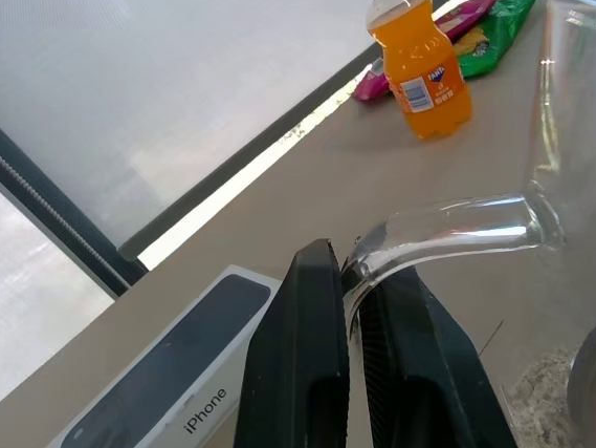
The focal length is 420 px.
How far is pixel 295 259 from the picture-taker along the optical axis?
0.08 m

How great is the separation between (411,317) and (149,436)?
0.21m

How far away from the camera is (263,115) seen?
0.78 m

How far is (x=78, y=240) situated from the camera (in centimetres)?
62.4

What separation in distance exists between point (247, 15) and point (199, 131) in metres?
0.22

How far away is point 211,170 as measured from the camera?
29.10 inches

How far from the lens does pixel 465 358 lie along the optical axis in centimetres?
6.3

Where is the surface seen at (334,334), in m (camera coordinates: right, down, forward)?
(0.006, 0.017, 0.065)

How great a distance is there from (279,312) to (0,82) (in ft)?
2.13

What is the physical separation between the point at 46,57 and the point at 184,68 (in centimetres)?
19.7

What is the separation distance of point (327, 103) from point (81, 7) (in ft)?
1.53

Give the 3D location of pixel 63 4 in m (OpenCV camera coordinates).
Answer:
(-0.328, -0.307, 0.568)

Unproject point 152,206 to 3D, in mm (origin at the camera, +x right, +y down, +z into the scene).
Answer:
(-246, -31, 701)

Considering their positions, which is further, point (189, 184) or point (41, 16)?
point (189, 184)

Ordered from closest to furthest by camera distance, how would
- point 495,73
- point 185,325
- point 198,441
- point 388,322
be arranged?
point 388,322 → point 198,441 → point 185,325 → point 495,73

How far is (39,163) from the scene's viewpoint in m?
0.58

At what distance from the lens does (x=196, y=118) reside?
2.338 feet

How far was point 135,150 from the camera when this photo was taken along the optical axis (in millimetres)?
666

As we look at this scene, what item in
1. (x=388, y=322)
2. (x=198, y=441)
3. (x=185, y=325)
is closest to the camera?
(x=388, y=322)

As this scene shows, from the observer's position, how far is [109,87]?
618mm

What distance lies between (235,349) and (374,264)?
192 mm

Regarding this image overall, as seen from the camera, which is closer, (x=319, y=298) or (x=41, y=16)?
(x=319, y=298)

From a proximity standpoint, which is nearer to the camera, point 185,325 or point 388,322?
point 388,322
